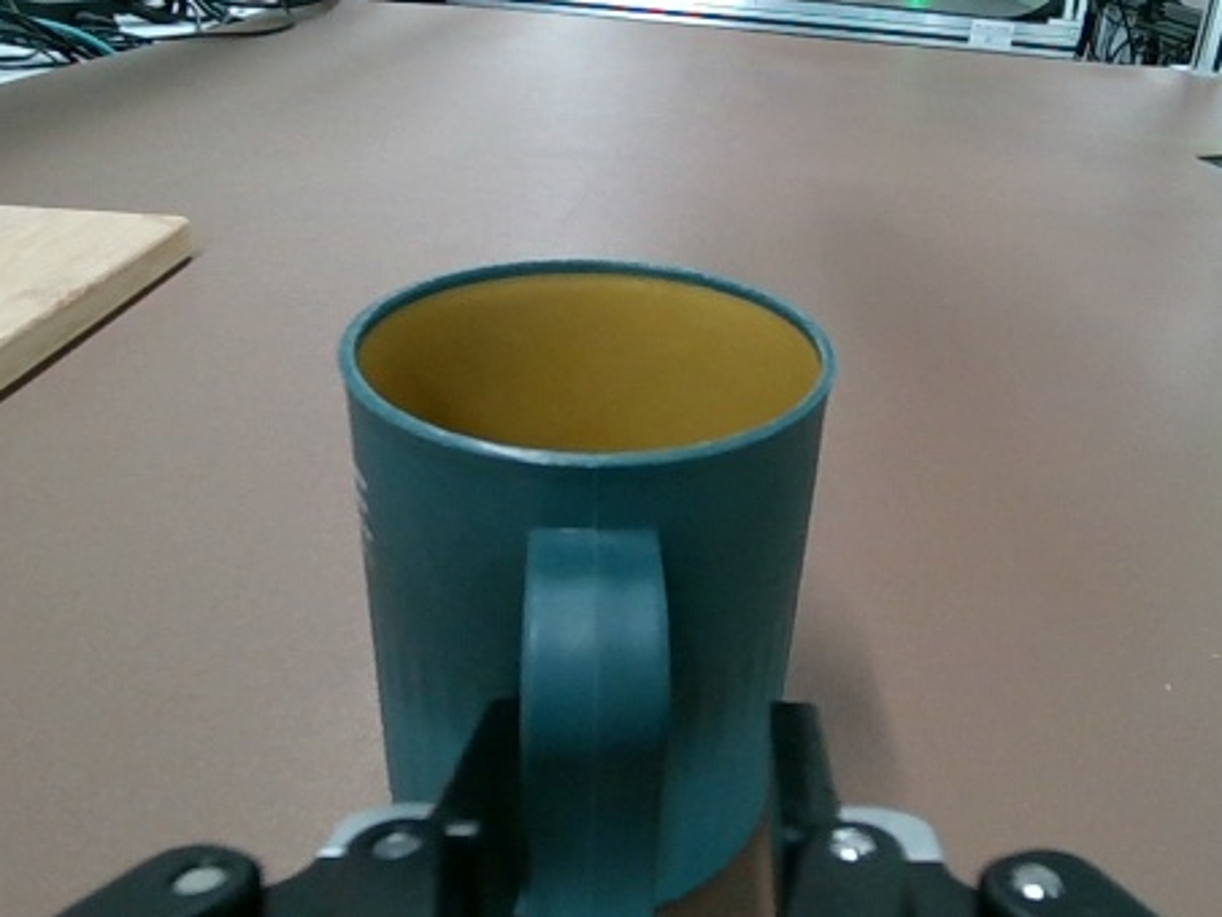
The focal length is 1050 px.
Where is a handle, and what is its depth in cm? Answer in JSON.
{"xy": [593, 704], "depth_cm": 12.4}
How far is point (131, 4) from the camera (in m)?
1.11
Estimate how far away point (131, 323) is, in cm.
39.4
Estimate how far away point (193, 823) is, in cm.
19.3
